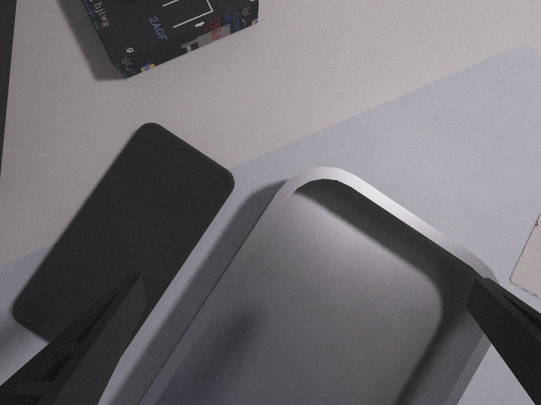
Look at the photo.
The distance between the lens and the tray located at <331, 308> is 199 millimetres.
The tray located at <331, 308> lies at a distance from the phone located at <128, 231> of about 134 millimetres.
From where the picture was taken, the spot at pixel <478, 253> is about 212 millimetres away.
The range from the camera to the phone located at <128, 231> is 187 millimetres.
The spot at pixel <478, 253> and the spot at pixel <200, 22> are 229 millimetres apart.
